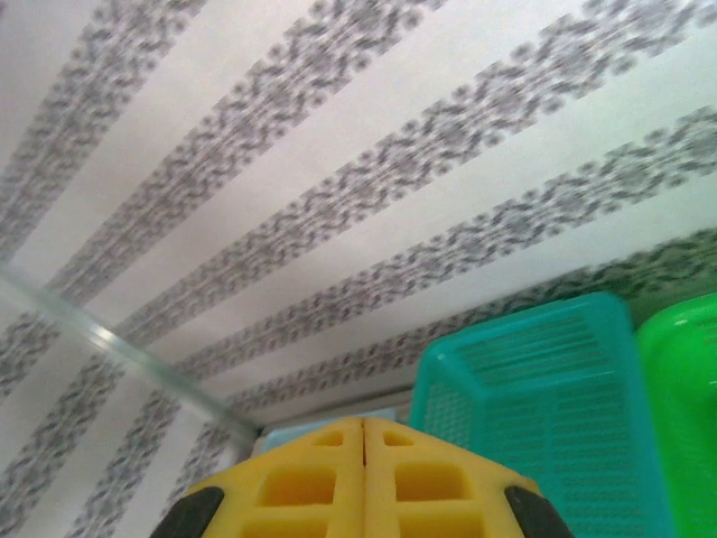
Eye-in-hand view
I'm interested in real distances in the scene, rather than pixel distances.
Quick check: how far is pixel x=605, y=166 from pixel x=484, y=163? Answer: approximately 4.5 inches
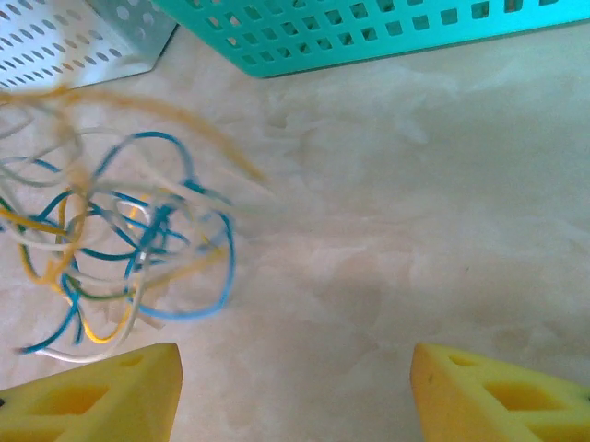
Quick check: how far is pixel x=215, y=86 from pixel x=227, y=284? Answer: approximately 5.3 inches
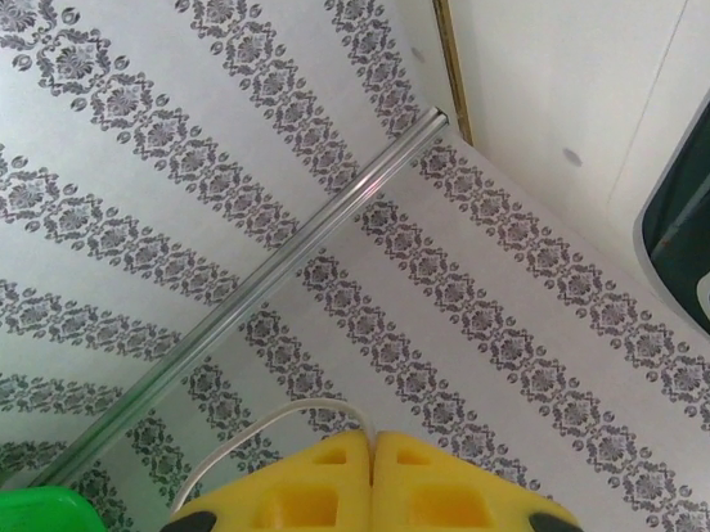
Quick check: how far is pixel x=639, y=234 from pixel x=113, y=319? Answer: approximately 121.4 inches
